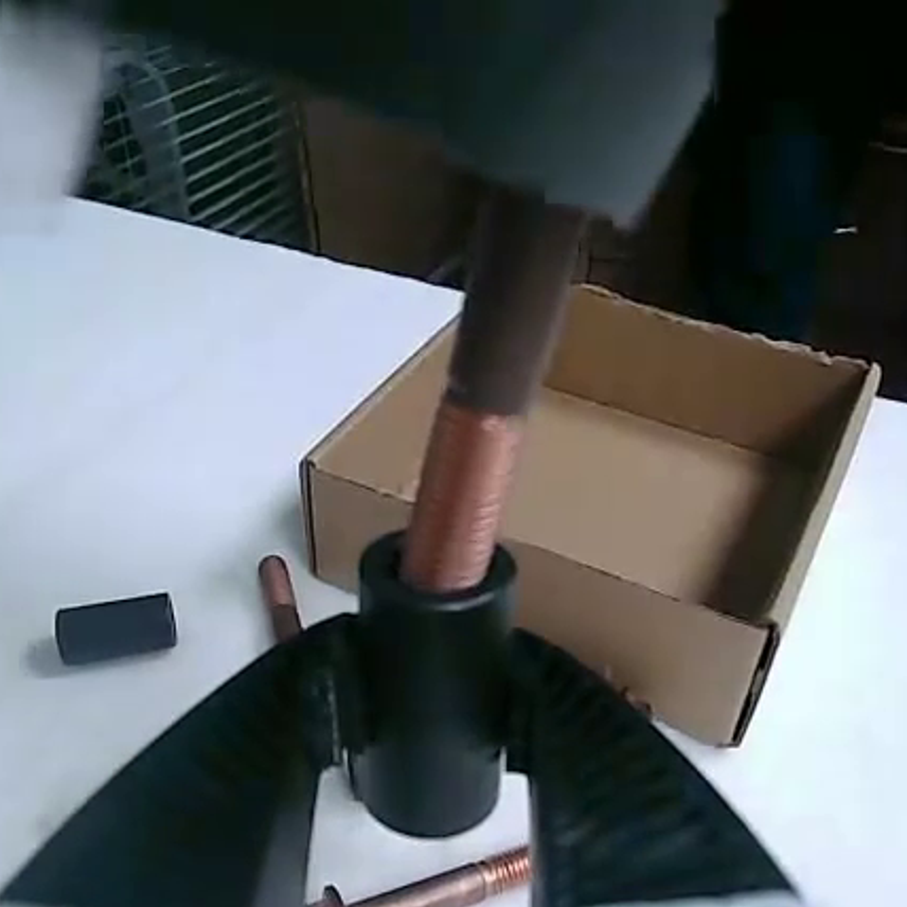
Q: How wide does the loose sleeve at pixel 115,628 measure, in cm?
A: ~1.9 cm
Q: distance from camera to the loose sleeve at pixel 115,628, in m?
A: ~0.295 m
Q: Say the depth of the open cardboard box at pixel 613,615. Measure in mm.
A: ~271 mm
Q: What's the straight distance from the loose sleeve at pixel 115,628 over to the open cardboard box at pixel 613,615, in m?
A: ~0.152 m
